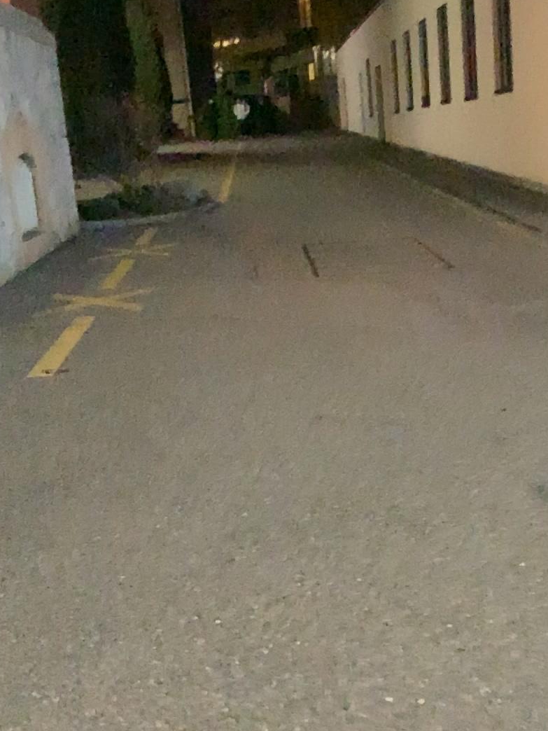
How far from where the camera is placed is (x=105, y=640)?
3136 mm

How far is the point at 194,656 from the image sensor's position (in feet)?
9.90

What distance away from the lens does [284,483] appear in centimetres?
420

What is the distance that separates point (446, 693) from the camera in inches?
108

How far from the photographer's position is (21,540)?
3.89 metres

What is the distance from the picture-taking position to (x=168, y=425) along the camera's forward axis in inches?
196

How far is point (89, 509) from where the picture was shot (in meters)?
4.12

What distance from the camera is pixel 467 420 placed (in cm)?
465

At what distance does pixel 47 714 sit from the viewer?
2775 millimetres

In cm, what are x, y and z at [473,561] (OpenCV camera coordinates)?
(62, 62, 345)
